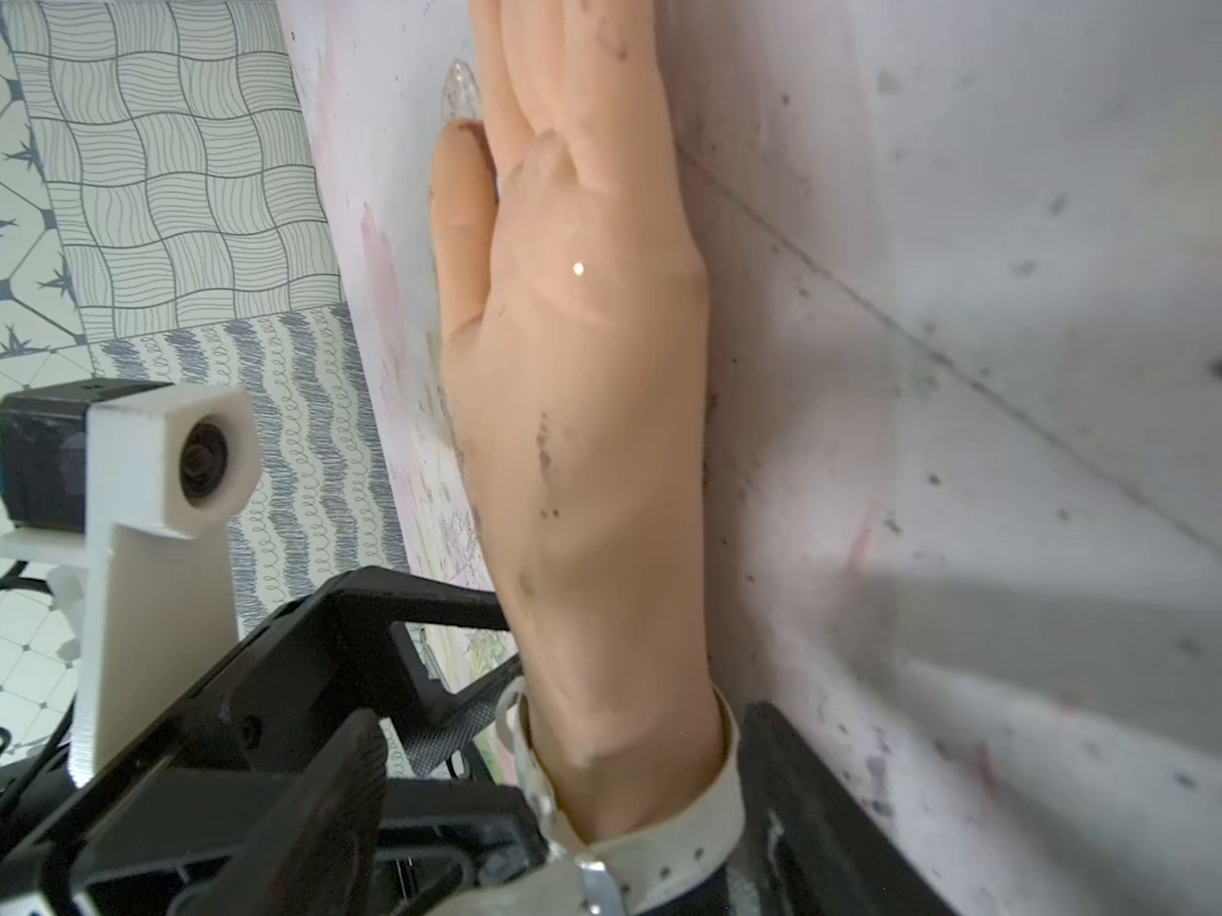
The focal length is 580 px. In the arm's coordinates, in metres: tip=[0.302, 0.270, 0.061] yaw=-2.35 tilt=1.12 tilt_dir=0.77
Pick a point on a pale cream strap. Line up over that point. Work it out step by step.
Pale cream strap: at (658, 861)
Where the gripper would land: (658, 693)
Gap right in the image ≈ 0.011 m
Gap up in the image ≈ -0.024 m
Image right, in the arm's axes = (cos(yaw), sin(yaw)) = (cos(-2.35), sin(-2.35)) = (-0.703, -0.711)
Image up, in the arm's axes = (-sin(yaw), cos(yaw)) = (0.711, -0.703)
Move = gap right × image right + gap up × image up = 0.011 × (-0.703, -0.711) + (-0.024) × (0.711, -0.703) = (-0.025, 0.009) m
Target = tip + move = (0.302, 0.270) + (-0.025, 0.009) = (0.277, 0.279) m
Length of the move = √((-0.025)² + 0.009²) = 0.027 m
Lined up before the move (within 0.02 m)? 0.027 ≥ 0.02, so no
